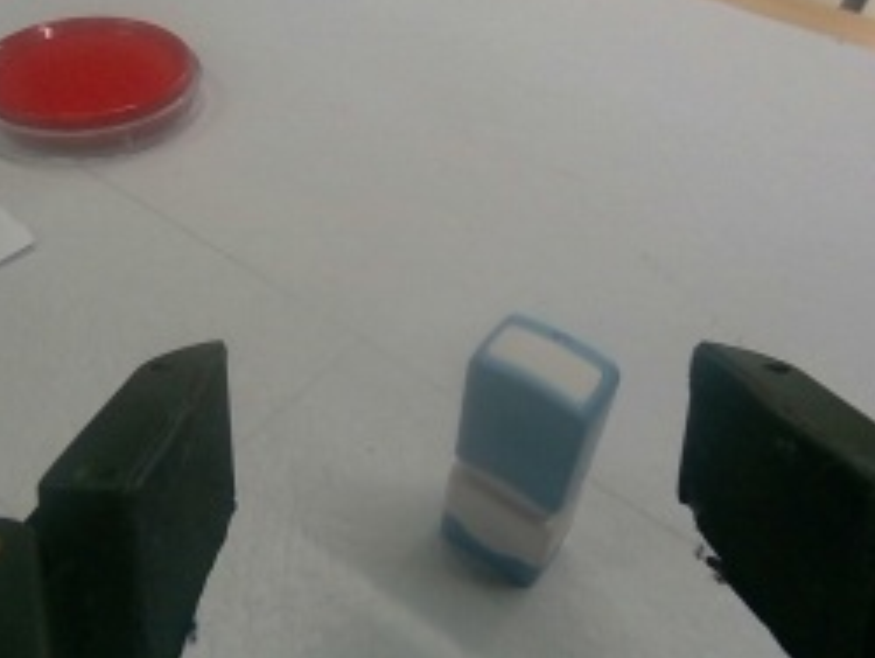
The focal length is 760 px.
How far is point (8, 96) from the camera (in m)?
0.258
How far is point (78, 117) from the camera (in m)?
0.247
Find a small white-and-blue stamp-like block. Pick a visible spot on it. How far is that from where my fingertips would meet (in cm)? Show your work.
Where the fingertips would meet: at (450, 397), depth ≈ 11.2 cm
Small white-and-blue stamp-like block: at (537, 379), depth ≈ 12.6 cm
Ahead = object depth − fingertip depth = 12.6 − 11.2 = 1.4 cm
Right of the fingertips ≈ 1.5 cm
Down from the fingertips ≈ -0.2 cm
Total distance = √(ahead² + right² + down²) = √(1.4² + 1.5² + (-0.2)²) = 2.1 cm
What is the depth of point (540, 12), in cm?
35.9
